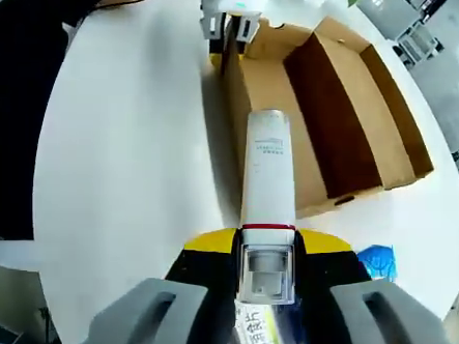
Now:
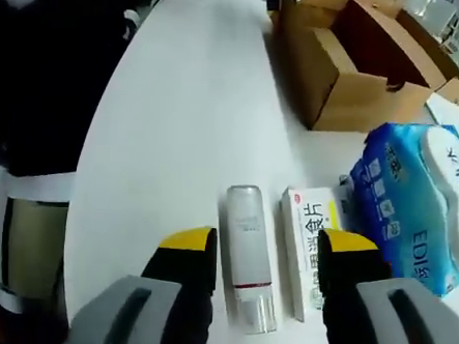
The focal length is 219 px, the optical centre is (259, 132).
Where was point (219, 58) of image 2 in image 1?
[149, 129]
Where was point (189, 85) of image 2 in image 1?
[119, 176]
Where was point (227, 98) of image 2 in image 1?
[162, 196]
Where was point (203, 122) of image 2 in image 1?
[142, 230]
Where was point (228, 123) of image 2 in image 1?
[166, 230]
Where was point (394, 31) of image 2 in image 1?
[357, 82]
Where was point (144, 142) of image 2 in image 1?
[91, 253]
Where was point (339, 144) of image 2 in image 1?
hidden
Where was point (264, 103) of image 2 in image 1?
[201, 198]
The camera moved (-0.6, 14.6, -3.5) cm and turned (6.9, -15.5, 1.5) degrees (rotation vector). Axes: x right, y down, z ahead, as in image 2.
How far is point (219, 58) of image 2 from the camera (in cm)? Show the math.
Same point in image 1: (149, 129)
Lens distortion: too large to triangulate
Estimated depth ≈ 32.0 cm
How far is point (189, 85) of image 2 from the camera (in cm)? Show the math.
Same point in image 1: (119, 176)
Lens distortion: too large to triangulate
Estimated depth ≈ 27.7 cm
